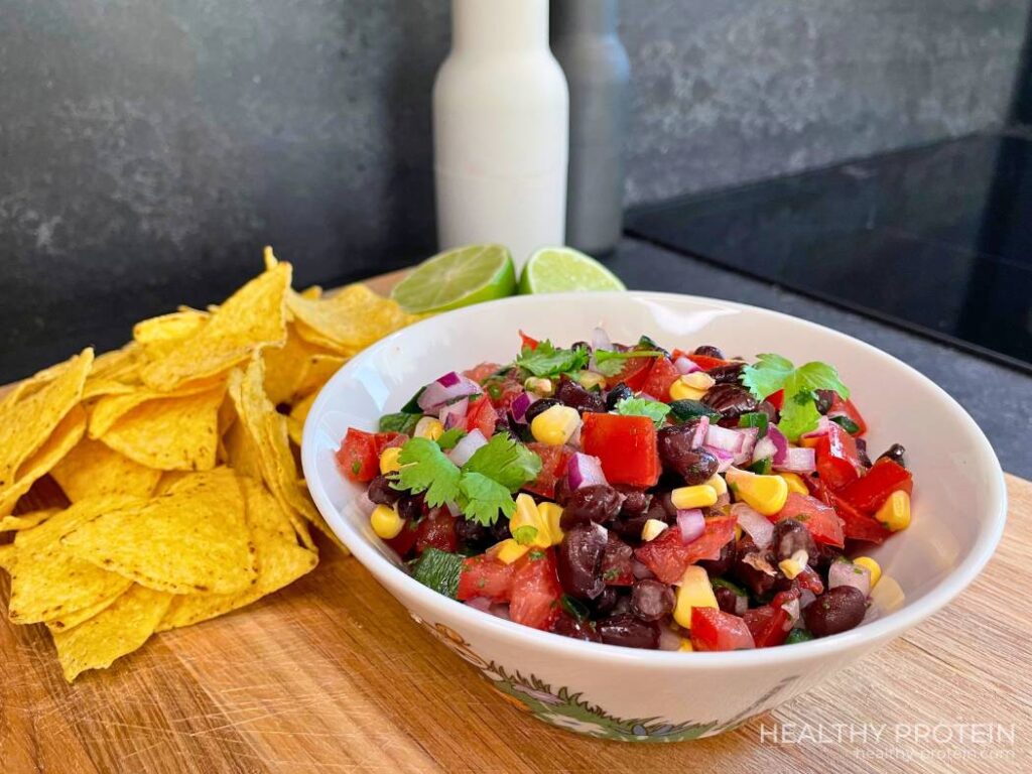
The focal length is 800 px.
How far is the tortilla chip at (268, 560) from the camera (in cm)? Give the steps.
Opposite edges: (248, 478), (165, 630)
Actual size ~ 5.2 cm
Apparent size = sqrt((248 - 165)**2 + (630 - 478)**2) = 173 px
Depth = focal length * actual size / apparent size = 800 * 5.2 / 173 = 24.0 cm
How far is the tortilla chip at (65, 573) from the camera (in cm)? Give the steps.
Opposite edges: (13, 621), (144, 500)
Actual size ~ 5.1 cm
Apparent size = sqrt((144 - 13)**2 + (621 - 500)**2) = 178 px
Depth = focal length * actual size / apparent size = 800 * 5.1 / 178 = 22.9 cm
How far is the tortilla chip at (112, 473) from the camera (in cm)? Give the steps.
Opposite edges: (68, 453), (151, 494)
Actual size ~ 3.1 cm
Apparent size = sqrt((151 - 68)**2 + (494 - 453)**2) = 93 px
Depth = focal length * actual size / apparent size = 800 * 3.1 / 93 = 26.7 cm
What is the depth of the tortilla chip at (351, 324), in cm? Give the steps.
Opposite edges: (298, 333), (417, 318)
Actual size ~ 4.8 cm
Apparent size = sqrt((417 - 298)**2 + (333 - 318)**2) = 120 px
Depth = focal length * actual size / apparent size = 800 * 4.8 / 120 = 32.0 cm
